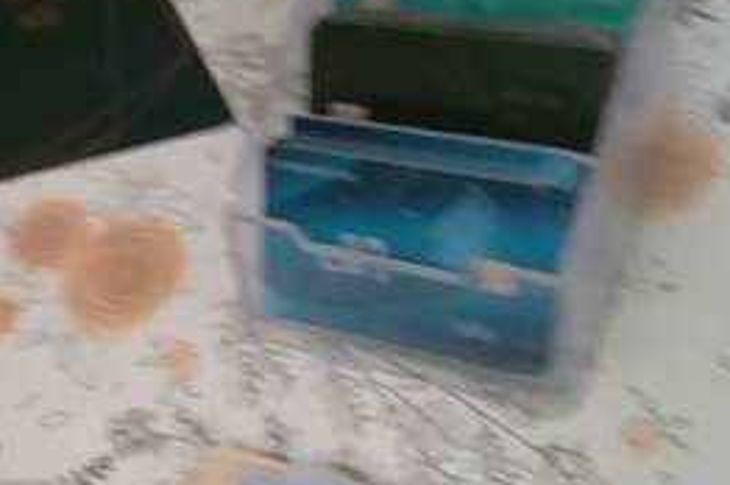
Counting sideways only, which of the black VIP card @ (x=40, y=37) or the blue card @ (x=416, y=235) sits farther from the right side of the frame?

the black VIP card

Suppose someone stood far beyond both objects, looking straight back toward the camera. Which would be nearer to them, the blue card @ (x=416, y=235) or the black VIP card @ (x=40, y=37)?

the blue card

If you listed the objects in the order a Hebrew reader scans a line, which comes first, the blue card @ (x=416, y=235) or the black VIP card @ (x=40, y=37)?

the blue card

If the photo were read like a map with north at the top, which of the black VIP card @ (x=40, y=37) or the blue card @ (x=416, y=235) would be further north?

the black VIP card

